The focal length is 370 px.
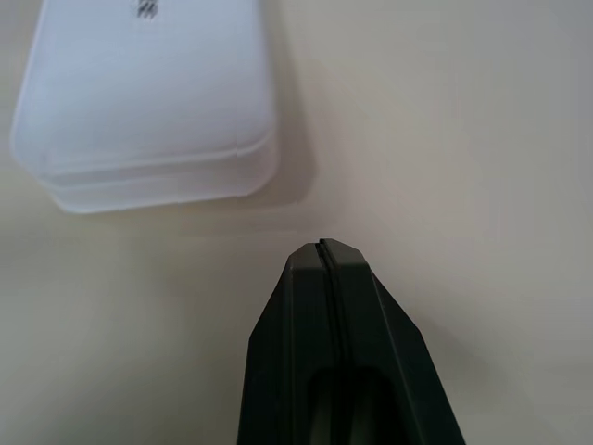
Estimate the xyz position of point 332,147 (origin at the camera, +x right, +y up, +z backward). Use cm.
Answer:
(1.4, 2.5, -12.2)

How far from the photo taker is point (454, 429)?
0.175ft

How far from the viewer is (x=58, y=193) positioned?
9.9 cm

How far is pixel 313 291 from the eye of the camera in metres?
0.068

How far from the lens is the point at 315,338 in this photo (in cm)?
6.0

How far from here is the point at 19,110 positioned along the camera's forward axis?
95 mm

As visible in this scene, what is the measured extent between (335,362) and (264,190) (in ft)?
0.220

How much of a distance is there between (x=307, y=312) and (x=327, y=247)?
2.3cm

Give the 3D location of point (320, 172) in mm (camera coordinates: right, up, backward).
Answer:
(9, 16, -118)

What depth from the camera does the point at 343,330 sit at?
0.200 feet

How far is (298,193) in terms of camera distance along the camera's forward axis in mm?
115

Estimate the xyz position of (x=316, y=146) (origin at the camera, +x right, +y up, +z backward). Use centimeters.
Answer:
(0.8, 2.5, -12.2)

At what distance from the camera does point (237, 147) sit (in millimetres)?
93

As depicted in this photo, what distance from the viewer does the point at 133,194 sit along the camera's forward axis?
104 mm
